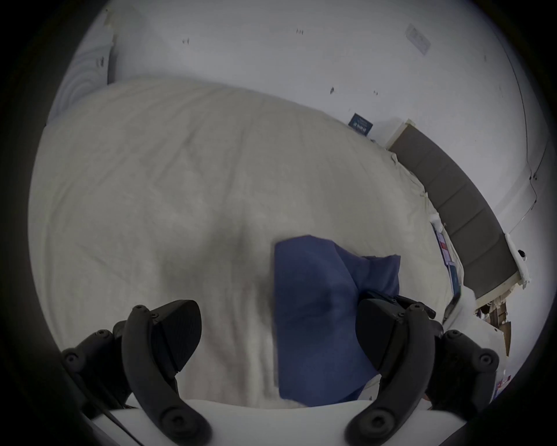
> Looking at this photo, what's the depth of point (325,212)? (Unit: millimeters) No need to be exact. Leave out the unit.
274
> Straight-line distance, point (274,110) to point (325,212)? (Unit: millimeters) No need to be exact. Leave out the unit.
481
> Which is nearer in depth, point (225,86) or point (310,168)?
point (310,168)
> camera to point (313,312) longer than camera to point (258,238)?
no
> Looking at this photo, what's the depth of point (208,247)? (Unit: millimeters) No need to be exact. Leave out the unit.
167
